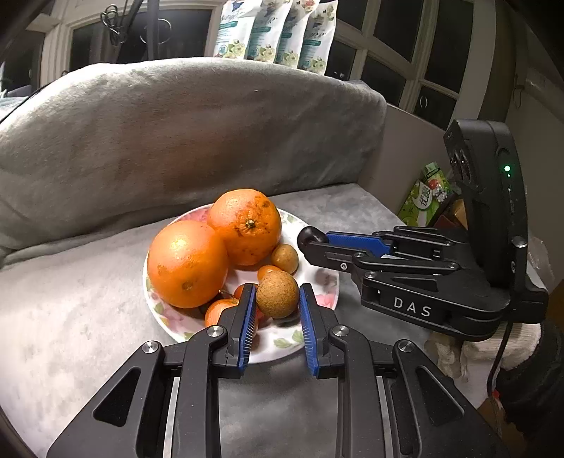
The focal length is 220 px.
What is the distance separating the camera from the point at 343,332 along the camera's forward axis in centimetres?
7.6

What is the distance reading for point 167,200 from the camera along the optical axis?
0.774 feet

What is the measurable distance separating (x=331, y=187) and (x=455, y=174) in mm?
265

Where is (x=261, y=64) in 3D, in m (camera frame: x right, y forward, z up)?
(-0.019, 0.196, 0.199)

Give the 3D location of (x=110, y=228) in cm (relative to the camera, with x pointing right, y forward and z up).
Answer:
(-21.2, 21.5, 0.7)

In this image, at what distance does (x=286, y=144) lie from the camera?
0.282m

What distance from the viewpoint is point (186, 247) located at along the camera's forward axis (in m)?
0.131

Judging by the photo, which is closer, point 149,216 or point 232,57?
point 149,216

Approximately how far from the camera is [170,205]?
0.243 meters

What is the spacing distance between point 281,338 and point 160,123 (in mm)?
223

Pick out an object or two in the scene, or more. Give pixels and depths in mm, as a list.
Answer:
- grey blanket-covered backrest (176, 134): 189 mm
- small brown fruit (284, 258): 203 mm
- floral plate (328, 282): 191 mm
- brown round fruit (277, 294): 107 mm
- green packet (423, 197): 586 mm

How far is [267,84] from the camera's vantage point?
0.682ft

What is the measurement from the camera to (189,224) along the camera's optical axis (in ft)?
0.487

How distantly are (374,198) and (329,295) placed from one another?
0.269 m

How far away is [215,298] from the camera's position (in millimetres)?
157

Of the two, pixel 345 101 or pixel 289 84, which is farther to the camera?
pixel 345 101

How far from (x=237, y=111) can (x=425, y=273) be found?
0.234 m
